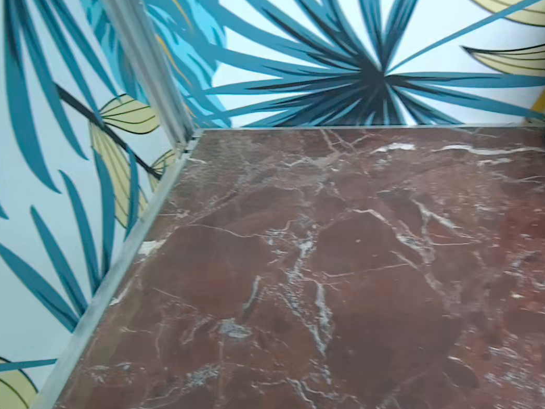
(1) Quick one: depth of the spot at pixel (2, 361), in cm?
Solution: roughly 34.0 cm
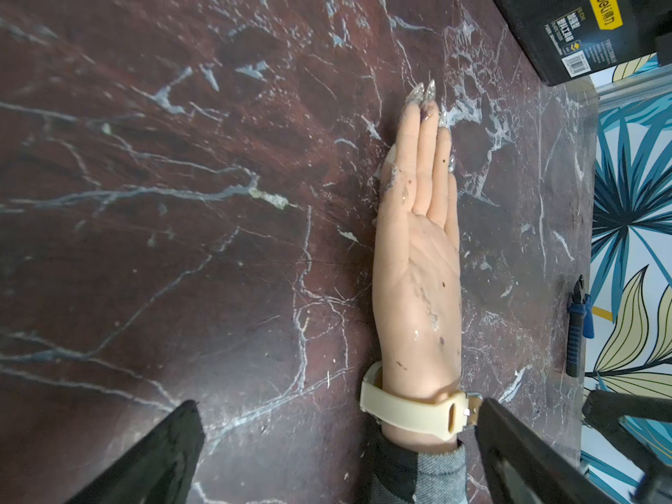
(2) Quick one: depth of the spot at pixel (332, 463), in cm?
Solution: roughly 16.6 cm
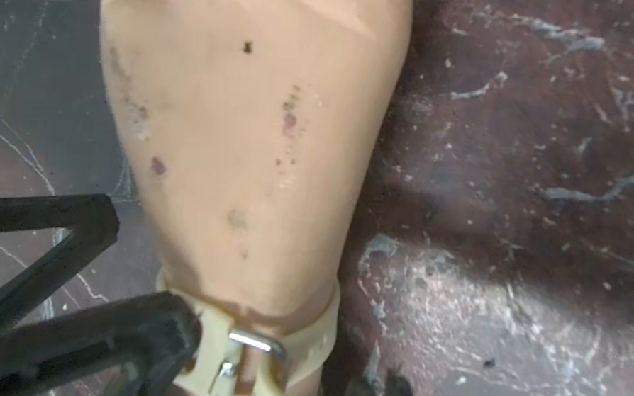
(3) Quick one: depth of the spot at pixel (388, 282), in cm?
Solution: roughly 14.9 cm
